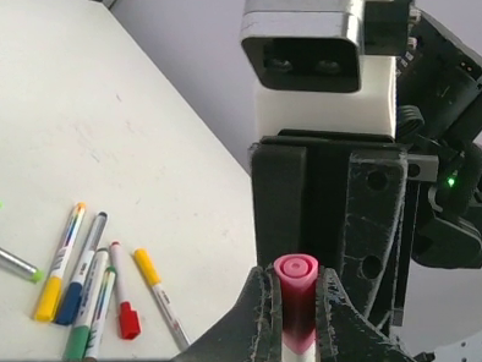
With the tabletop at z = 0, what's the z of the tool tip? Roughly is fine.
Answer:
267 mm
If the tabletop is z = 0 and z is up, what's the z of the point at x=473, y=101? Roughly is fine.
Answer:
339 mm
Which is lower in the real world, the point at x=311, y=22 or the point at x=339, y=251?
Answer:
the point at x=339, y=251
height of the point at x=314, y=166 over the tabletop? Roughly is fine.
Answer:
278 mm
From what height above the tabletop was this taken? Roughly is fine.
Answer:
337 mm
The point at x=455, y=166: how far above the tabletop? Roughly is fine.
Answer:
309 mm
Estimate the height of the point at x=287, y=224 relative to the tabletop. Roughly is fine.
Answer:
258 mm
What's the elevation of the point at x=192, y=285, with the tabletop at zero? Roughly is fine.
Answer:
0 mm
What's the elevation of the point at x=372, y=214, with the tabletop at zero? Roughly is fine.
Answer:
285 mm
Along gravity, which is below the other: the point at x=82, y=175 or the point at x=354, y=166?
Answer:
the point at x=82, y=175
